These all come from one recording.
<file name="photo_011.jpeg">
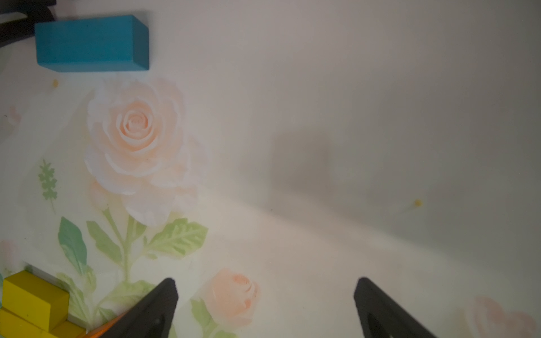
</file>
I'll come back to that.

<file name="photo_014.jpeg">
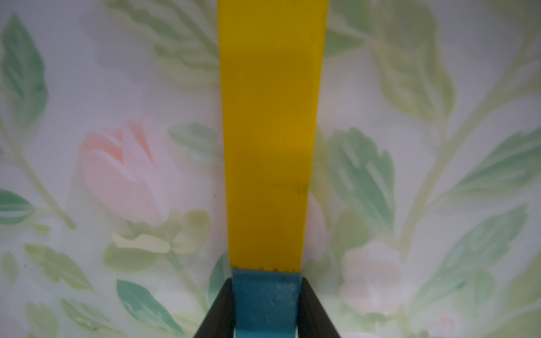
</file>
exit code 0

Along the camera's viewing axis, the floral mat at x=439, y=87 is 2.6 inches out.
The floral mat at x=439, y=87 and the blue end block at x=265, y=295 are 3.9 inches apart.
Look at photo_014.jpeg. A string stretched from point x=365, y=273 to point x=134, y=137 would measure 4.8 inches.
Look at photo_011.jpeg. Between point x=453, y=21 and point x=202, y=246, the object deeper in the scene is point x=202, y=246.
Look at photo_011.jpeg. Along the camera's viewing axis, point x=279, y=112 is 5.2 inches out.
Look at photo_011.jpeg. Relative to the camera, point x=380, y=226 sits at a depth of 4.9 inches.
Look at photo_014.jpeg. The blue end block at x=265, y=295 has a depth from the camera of 3.1 inches.
